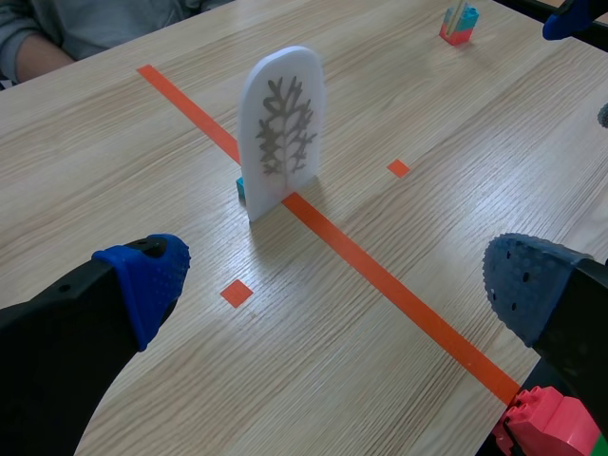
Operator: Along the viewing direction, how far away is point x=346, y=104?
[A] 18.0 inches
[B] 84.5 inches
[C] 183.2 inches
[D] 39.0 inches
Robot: [A]
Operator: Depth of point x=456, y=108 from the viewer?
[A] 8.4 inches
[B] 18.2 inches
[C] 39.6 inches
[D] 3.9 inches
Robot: [B]
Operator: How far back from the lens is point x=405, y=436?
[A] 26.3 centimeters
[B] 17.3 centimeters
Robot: [A]
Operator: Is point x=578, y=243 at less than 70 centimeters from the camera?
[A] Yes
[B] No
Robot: [A]
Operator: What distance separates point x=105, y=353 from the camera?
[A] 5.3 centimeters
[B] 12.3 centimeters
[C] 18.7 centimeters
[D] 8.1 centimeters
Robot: [D]
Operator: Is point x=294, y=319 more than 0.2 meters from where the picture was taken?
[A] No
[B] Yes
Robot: [B]
